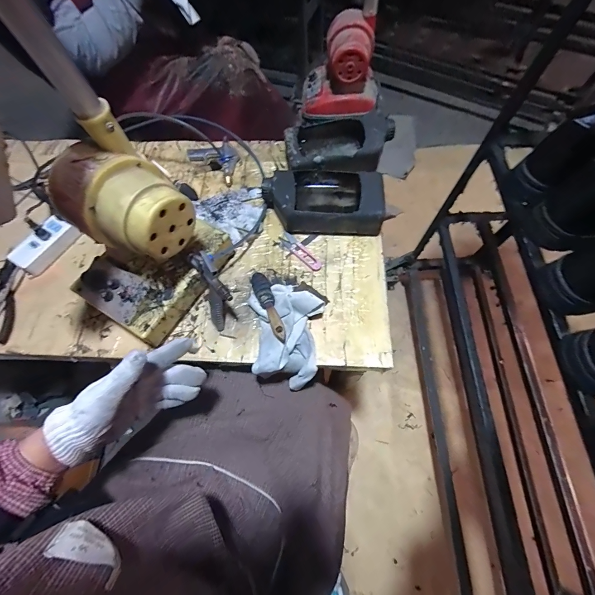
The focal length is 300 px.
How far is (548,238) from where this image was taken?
1.442 ft

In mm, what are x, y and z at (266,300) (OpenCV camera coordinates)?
(-50, 5, 486)

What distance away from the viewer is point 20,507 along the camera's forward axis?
0.275 meters

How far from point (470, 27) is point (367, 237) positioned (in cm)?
159.6

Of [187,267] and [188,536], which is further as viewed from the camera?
[187,267]

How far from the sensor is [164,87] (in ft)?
2.729

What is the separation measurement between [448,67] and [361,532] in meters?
1.784

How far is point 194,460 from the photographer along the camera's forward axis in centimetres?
44.9

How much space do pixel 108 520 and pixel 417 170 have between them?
1380 millimetres

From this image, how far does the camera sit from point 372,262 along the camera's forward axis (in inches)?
21.22

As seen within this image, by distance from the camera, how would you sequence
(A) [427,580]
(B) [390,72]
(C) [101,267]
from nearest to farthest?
1. (C) [101,267]
2. (A) [427,580]
3. (B) [390,72]

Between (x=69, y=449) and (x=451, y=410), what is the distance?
0.936 metres

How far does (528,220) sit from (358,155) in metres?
0.308

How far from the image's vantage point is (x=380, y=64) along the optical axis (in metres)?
1.375

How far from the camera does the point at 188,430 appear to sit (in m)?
0.451

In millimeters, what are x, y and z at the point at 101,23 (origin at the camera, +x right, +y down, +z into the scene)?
(-463, -648, 703)

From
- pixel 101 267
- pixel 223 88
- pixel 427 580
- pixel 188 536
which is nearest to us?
pixel 188 536

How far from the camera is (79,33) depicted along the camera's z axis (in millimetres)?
688

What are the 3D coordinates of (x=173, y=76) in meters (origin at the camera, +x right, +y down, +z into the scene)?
(-0.346, -0.615, 0.828)

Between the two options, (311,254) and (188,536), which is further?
(311,254)

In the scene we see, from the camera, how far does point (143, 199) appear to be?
0.354 metres

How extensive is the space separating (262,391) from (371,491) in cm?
56.3

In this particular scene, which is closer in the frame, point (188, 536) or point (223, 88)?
point (188, 536)
